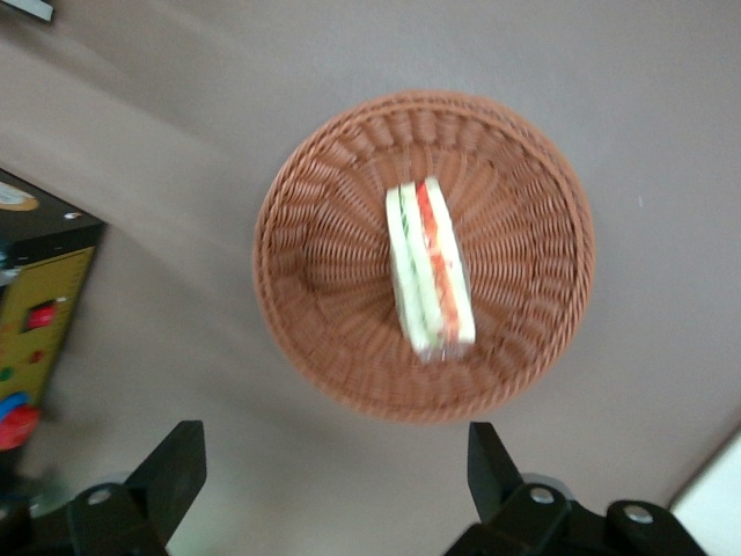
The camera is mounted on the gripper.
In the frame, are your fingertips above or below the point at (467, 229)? Below.
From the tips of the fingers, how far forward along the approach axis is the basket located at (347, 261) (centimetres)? 26.9 centimetres.
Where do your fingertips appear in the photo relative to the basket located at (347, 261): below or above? Below.
